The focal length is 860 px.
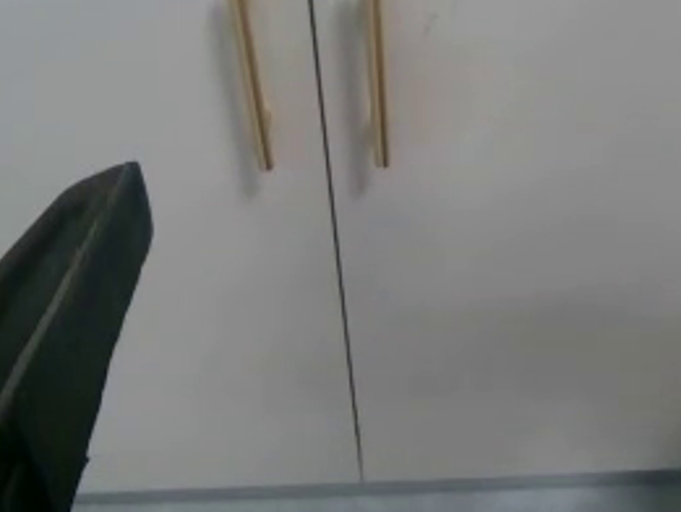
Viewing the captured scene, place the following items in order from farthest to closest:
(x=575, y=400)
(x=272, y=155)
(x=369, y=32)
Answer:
(x=575, y=400), (x=272, y=155), (x=369, y=32)

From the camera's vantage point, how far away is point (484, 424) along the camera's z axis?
0.812 meters

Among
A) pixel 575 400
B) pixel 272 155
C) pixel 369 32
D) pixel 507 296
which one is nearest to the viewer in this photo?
pixel 369 32

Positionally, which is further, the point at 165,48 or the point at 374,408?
the point at 374,408

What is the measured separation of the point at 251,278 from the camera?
0.673m

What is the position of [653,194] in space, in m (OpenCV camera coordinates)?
(0.232, -0.045, 0.609)

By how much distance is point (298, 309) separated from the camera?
2.286 ft

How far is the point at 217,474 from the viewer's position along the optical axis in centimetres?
86.6

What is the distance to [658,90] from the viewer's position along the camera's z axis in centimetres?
54.6

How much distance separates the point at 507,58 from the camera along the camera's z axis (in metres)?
0.530

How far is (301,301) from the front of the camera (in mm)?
689

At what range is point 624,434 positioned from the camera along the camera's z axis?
824mm

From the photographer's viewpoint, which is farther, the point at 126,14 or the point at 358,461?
the point at 358,461

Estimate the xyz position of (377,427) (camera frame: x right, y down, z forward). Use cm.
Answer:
(3.5, 16.2, 81.1)

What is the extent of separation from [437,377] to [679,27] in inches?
14.78

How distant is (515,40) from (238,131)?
193 mm

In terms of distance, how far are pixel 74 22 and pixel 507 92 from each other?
275 mm

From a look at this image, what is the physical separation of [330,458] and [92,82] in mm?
457

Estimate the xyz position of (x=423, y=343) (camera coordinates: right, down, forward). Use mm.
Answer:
(72, 74, 725)

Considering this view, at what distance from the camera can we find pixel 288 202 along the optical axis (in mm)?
617

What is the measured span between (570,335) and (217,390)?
315 millimetres

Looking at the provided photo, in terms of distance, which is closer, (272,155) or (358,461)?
(272,155)

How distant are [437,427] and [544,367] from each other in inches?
5.00
